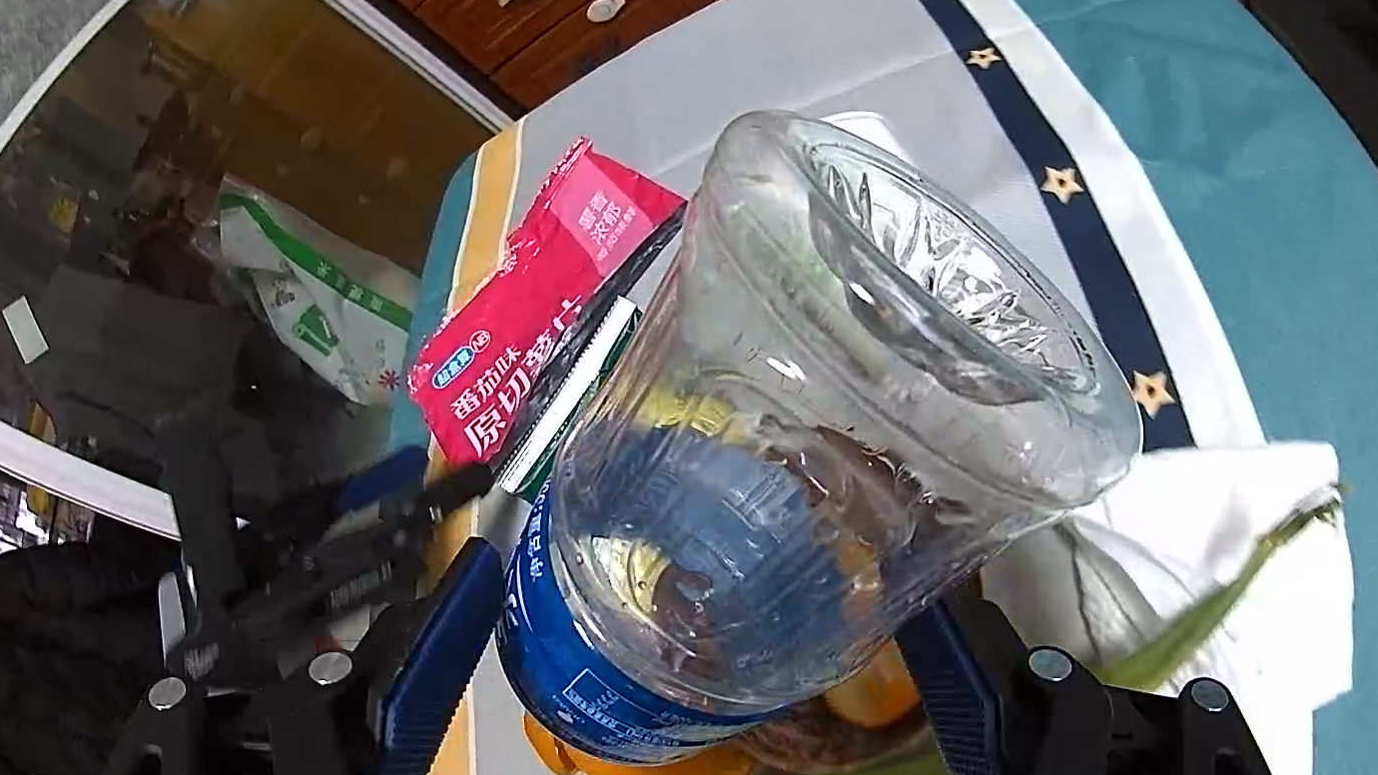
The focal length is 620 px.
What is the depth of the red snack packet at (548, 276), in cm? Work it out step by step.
True size ≈ 19.5 cm
Edges: (432, 433), (630, 168)
Apparent size = sqrt((630 - 432)^2 + (433 - 168)^2) = 331 px
Depth = focal length * true size / apparent size = 620 * 19.5 / 331 = 36.5 cm
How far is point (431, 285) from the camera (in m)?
0.454
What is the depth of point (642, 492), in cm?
8.4
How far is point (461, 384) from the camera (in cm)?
35.1
